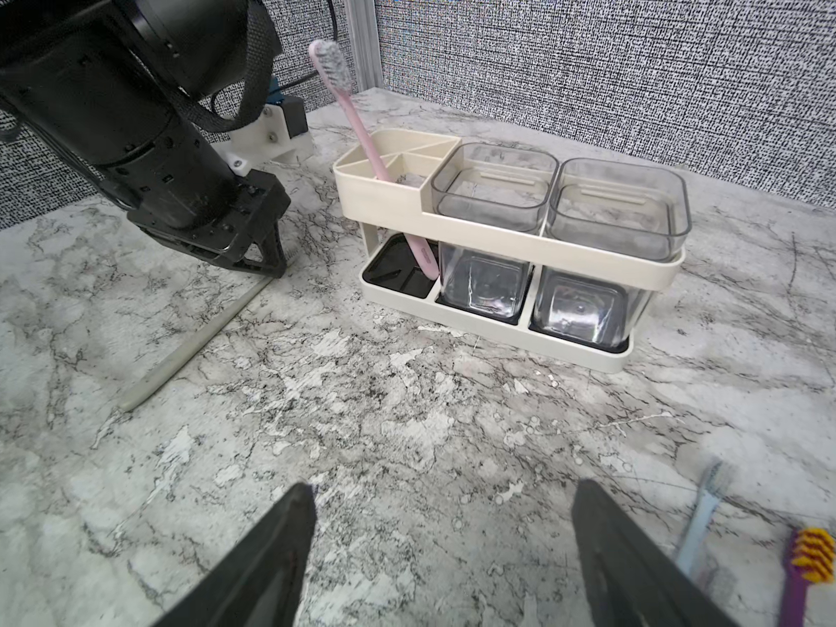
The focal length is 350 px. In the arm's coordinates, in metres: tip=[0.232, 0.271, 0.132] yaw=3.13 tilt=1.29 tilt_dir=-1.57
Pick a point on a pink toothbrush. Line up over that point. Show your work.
Pink toothbrush: at (326, 55)
Spot straight below the gripper: (454, 599)
Error right in the picture ≈ -0.060 m
Error up in the picture ≈ 0.176 m
Picture right, in the arm's axes = (cos(yaw), sin(yaw)) = (cos(3.13), sin(3.13)) = (-1.000, 0.012)
Picture up, in the arm's axes = (-sin(yaw), cos(yaw)) = (-0.012, -1.000)
Move = error right × picture right + error up × picture up = -0.060 × (-1.000, 0.012) + 0.176 × (-0.012, -1.000) = (0.058, -0.177) m
Goal = tip + move = (0.232, 0.271) + (0.058, -0.177) = (0.290, 0.094) m
Distance to move = √(0.058² + (-0.177)²) = 0.186 m
Lined up to begin with (within 0.02 m)? 0.186 ≥ 0.02, so no
